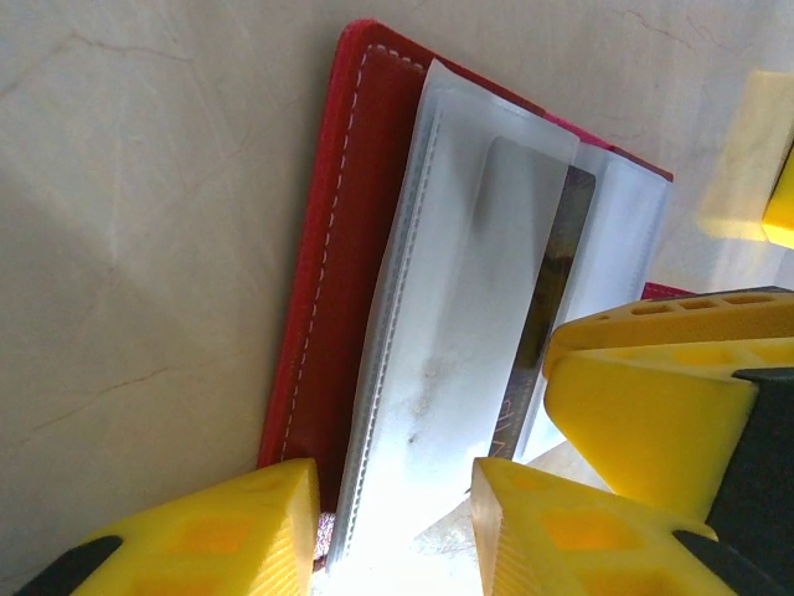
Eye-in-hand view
**Could you tell me the side and height adjustment to line the gripper up with the red cover at pixel 379,68?**
0.2 cm left, 7.2 cm up

